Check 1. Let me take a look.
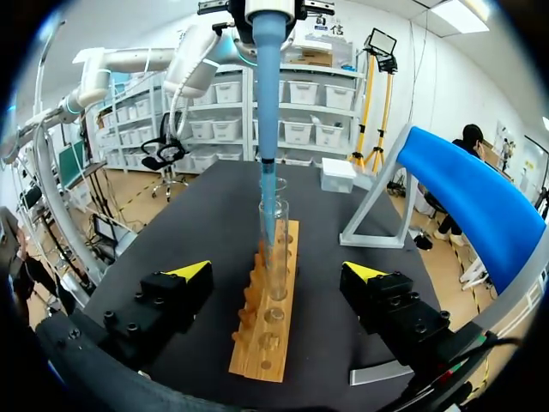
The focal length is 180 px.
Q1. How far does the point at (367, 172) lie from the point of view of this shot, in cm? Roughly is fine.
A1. 62

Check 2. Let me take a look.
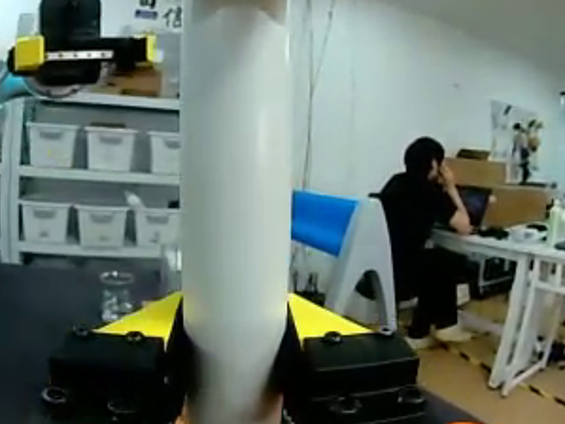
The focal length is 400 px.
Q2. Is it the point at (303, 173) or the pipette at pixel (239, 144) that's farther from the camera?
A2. point at (303, 173)

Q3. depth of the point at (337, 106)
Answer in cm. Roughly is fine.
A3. 314

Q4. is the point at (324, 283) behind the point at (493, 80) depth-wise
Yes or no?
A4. No

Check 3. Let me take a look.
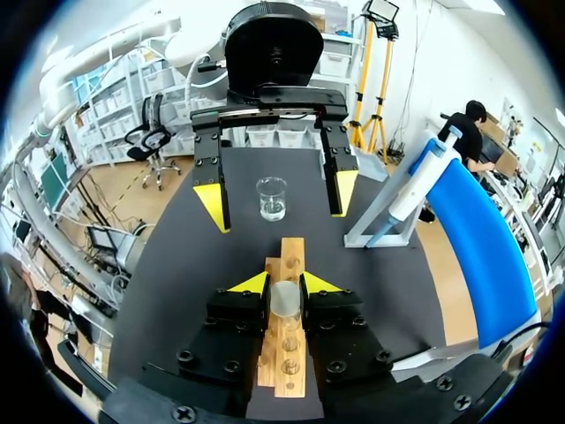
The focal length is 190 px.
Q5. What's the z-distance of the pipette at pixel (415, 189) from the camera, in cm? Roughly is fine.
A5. 19

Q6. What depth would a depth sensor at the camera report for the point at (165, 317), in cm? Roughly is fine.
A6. 25

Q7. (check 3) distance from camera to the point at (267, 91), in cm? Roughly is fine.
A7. 13

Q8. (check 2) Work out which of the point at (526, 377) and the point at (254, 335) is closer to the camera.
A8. point at (254, 335)

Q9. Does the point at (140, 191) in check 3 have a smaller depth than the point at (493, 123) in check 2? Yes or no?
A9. Yes

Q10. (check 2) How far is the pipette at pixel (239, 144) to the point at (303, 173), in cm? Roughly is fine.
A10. 298

